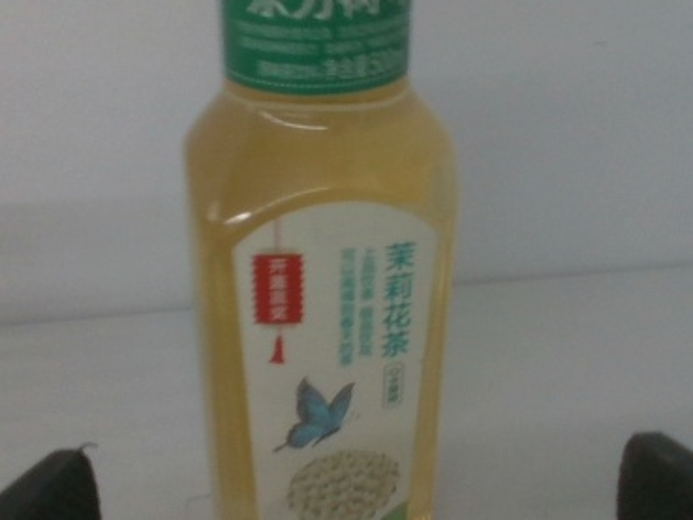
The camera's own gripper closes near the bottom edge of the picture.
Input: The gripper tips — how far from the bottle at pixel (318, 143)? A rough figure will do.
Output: 8 cm
